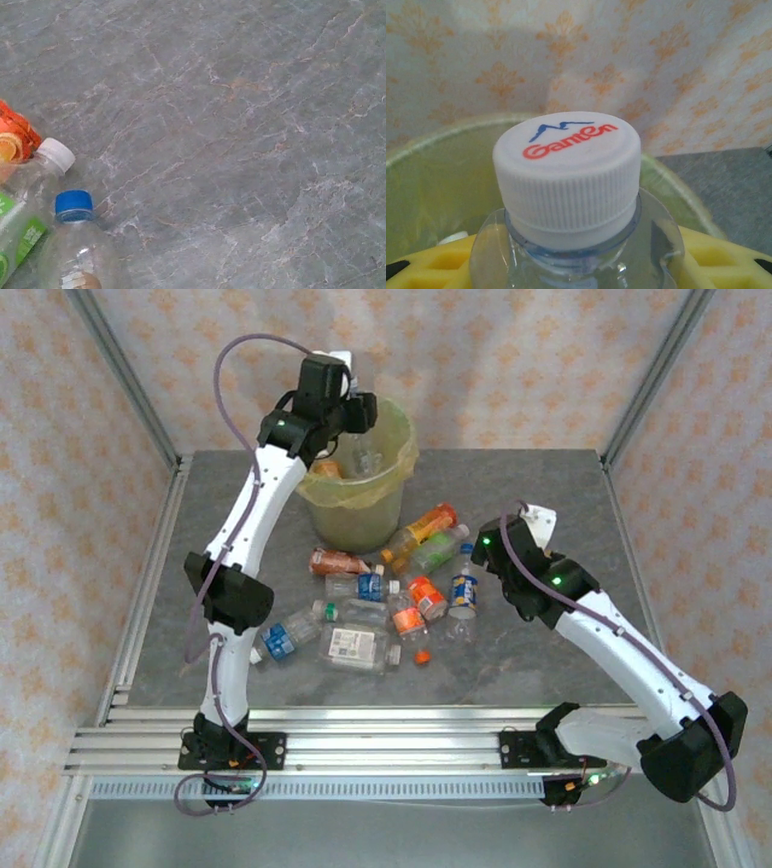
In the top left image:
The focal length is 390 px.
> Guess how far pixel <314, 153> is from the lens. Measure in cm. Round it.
37 cm
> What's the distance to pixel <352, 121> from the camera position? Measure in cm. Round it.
39 cm
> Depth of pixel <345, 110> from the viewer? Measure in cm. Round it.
40 cm
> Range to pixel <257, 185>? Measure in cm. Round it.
36 cm
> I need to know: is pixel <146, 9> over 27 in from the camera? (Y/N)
N
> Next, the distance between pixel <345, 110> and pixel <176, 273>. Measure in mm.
228 mm
